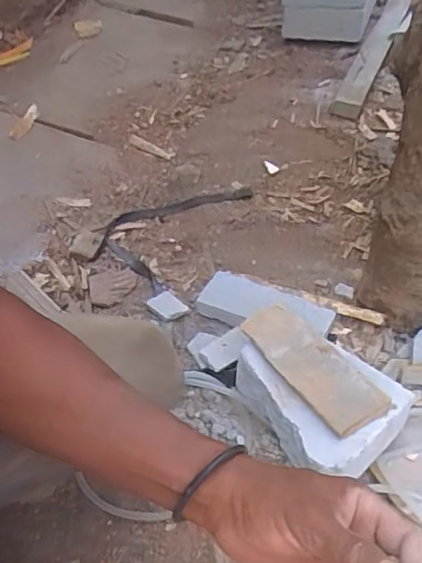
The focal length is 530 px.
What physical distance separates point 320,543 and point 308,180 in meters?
0.846

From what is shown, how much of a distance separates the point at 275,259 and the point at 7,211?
1.733 ft

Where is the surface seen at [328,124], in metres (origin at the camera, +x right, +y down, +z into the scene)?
(0.239, -0.316, 1.153)

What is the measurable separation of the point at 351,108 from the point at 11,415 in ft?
3.362

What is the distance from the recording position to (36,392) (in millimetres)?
339

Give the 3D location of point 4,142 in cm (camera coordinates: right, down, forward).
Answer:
(-44.0, -29.2, 114.2)

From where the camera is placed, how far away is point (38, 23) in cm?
148.9

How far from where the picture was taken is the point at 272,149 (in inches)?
42.92

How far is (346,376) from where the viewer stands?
62.9 centimetres

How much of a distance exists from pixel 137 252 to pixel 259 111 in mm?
451

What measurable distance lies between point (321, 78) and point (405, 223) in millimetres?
719

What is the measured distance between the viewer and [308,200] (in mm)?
1004

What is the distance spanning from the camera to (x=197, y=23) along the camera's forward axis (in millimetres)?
1496

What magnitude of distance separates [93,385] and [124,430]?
0.036 meters

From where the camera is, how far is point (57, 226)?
3.320 ft

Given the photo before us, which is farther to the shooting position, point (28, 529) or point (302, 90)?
point (302, 90)

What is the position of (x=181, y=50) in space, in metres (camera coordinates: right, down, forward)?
(-0.079, -0.577, 1.415)

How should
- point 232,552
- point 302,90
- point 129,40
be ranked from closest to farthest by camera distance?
point 232,552, point 302,90, point 129,40

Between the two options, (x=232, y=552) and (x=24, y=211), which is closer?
(x=232, y=552)

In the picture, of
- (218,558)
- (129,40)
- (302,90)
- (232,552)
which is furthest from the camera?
(129,40)

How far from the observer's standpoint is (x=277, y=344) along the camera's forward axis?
2.208ft

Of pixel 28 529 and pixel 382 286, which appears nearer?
pixel 28 529

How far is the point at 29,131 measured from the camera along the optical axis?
1.172 meters
